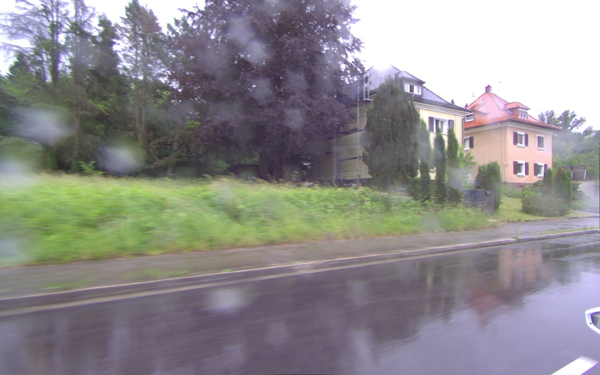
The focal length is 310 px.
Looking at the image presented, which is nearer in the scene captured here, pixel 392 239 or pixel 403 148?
pixel 392 239

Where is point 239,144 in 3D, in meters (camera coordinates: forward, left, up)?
(21.09, 4.30, 2.96)

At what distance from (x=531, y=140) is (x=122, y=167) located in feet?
159

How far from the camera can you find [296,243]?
7.88 meters

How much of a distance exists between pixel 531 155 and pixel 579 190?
5.47 metres

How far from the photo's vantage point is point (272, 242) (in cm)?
760

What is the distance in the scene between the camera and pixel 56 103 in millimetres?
28123

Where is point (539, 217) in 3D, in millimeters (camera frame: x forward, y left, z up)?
(15933, -12303, -1355)

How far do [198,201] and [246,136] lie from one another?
45.7ft

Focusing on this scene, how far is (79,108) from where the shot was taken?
33.6 meters

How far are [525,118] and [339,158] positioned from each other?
24.3m

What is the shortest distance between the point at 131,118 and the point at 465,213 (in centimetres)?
3765

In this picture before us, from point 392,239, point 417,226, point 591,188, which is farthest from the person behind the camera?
point 591,188

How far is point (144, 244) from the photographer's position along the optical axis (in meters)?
6.33

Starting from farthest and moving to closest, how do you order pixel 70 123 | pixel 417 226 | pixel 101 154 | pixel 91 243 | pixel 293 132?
1. pixel 101 154
2. pixel 70 123
3. pixel 293 132
4. pixel 417 226
5. pixel 91 243

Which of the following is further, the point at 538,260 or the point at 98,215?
the point at 538,260

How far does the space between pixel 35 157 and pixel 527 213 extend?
4351cm

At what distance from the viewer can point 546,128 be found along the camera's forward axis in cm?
3525

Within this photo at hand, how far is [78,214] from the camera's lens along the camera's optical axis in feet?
22.8

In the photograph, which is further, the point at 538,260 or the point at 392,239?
the point at 538,260

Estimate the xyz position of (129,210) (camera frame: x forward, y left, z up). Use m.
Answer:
(7.10, 3.98, -0.46)

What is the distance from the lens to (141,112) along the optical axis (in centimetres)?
3687

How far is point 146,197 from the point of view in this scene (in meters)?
8.42
